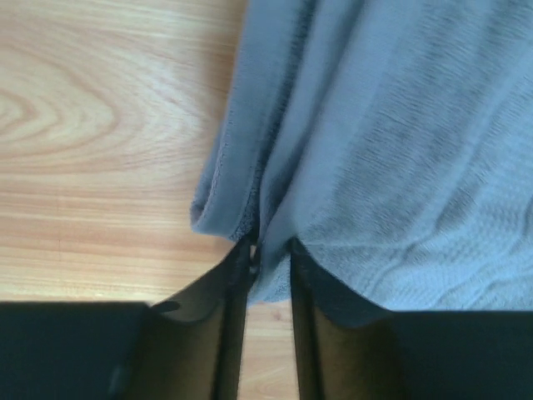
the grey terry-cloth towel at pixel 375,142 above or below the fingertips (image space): above
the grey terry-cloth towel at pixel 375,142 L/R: right
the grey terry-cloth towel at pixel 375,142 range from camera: 14 cm
